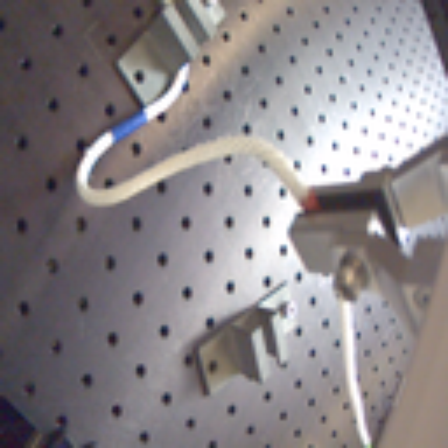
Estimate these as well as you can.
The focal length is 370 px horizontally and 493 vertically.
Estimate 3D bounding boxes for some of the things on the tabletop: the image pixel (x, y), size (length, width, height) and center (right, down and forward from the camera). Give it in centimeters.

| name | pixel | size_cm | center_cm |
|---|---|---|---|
| gray metal bracket | [257, 337] | [8.9, 3.3, 2.9] | [2.6, 6.4, 26.0] |

